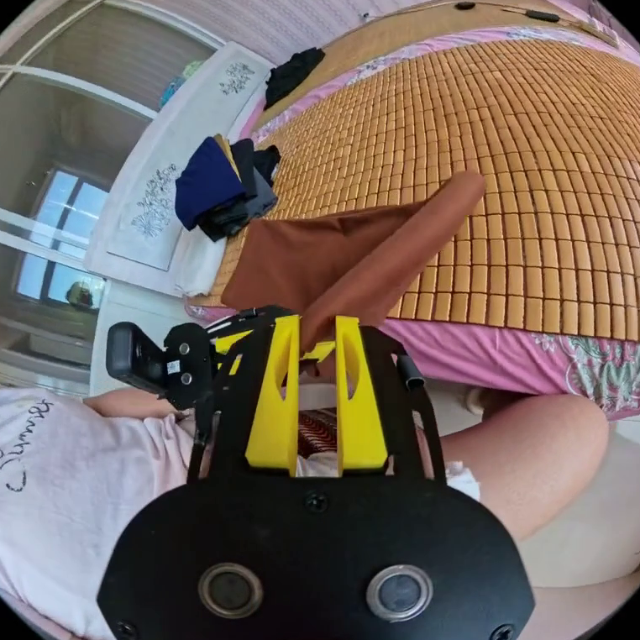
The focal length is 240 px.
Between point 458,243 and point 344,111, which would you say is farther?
point 344,111

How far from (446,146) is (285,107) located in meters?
1.094

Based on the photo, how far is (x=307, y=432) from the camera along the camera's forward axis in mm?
547

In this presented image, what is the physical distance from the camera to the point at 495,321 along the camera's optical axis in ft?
0.840

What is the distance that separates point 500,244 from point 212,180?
80.5 cm

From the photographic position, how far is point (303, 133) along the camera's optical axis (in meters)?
0.699

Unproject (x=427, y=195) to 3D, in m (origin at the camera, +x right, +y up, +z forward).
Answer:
(0.189, 0.216, 0.353)

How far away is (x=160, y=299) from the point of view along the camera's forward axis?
3.883 ft

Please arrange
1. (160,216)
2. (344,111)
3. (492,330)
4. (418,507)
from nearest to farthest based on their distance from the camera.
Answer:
1. (418,507)
2. (492,330)
3. (344,111)
4. (160,216)

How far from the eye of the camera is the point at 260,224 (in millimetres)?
543

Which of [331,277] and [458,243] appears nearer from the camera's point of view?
[458,243]

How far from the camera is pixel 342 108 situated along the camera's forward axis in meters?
0.591

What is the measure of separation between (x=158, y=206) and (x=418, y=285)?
4.363ft

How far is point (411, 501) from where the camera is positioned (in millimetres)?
43

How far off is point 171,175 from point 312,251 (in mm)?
1169

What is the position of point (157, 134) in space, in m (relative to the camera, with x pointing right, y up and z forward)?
(-0.920, 1.049, 0.888)

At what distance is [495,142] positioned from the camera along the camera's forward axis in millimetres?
274

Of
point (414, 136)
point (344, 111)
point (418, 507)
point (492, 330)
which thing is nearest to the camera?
point (418, 507)

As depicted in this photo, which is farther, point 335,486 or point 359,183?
point 359,183

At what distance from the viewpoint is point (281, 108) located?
3.160 ft

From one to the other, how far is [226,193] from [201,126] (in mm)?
985

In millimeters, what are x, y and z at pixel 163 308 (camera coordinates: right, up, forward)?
(-919, 65, 1204)

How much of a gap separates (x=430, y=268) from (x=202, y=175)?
0.781m
